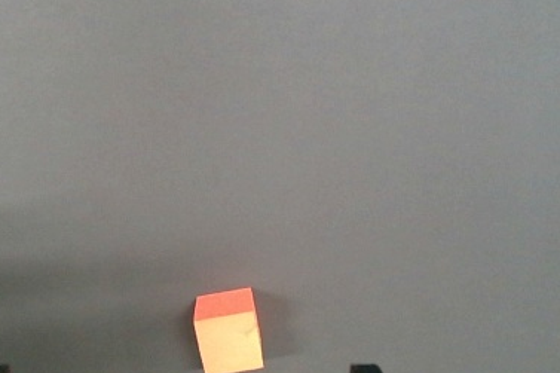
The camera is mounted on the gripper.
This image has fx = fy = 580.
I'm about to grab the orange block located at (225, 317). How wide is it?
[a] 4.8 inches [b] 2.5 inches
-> [b]
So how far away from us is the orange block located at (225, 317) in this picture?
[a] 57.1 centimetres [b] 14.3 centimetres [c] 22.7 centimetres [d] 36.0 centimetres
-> [a]
